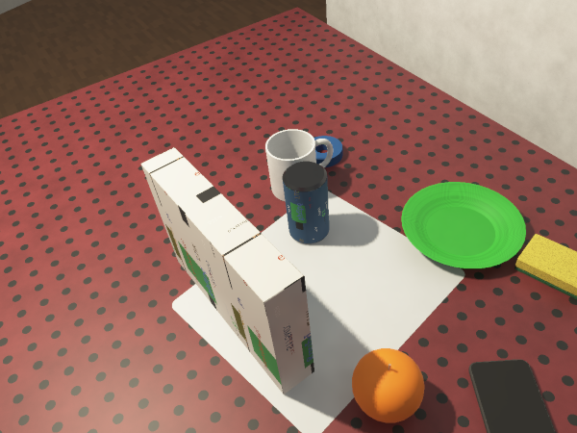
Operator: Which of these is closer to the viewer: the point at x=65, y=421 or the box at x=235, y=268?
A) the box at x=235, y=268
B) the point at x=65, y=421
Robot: A
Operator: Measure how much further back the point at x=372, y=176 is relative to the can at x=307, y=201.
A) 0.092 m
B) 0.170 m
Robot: B
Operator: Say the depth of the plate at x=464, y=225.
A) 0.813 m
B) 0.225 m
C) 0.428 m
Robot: A
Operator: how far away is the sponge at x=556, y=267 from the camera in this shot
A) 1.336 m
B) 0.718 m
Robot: B
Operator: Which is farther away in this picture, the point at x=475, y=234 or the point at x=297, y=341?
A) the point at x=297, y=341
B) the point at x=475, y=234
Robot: B
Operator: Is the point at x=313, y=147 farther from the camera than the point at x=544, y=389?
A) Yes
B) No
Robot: A
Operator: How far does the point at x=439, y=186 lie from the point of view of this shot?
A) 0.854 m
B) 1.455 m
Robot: A
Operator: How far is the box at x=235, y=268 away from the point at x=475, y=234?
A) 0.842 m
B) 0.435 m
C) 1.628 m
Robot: B
